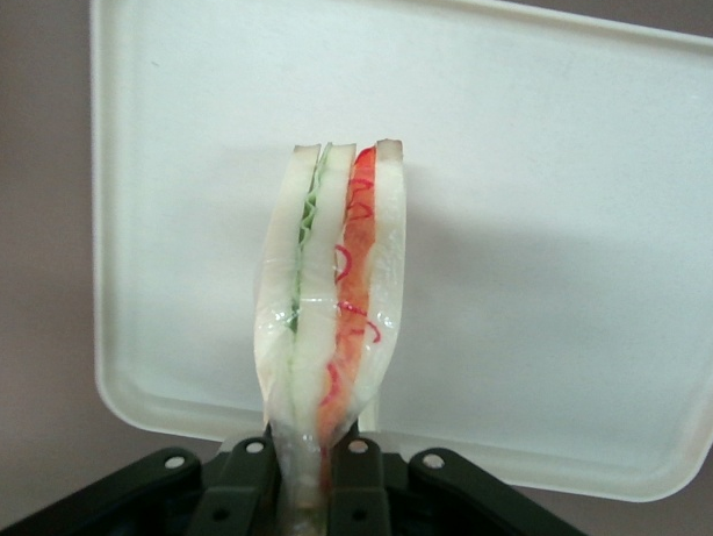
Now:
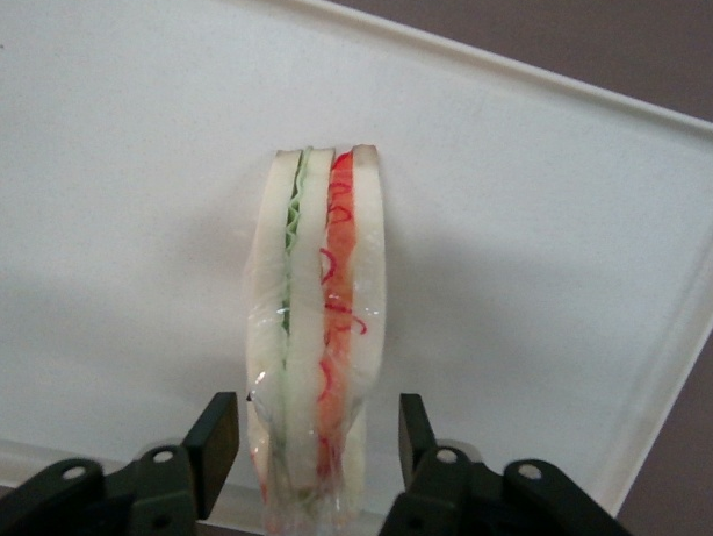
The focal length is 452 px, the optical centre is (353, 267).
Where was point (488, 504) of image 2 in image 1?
on the gripper
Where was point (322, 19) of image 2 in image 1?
[423, 6]
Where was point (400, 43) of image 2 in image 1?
[494, 19]
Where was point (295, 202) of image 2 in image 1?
moved
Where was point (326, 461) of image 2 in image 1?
moved
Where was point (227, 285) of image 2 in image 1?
hidden
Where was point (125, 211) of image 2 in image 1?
[262, 194]
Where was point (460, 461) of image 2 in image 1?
on the gripper
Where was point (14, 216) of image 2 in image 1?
[171, 208]
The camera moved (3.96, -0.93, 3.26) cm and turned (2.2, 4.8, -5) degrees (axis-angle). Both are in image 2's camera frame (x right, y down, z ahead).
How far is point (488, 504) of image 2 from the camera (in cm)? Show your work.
Match in image 1: it moves with the camera, so can't triangulate
Depth ~ 10.3 cm
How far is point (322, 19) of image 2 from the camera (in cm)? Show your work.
Match in image 1: (423, 6)
Lens distortion: small
Corrected for the turn = (423, 6) rotated by (-2.2, -4.8, 5) degrees = (405, 37)
Shift in x = 405 - 322 = 83 px
Pixels from centre = 405 - 353 = 52 px
Depth = (focal length * move right - pixels from centre * move ahead) / shift = (452 * 3.96 - 52 * 3.26) / 83 = (1789.92 - 169.52) / 83 = 1620.4 / 83 = 19.5 cm
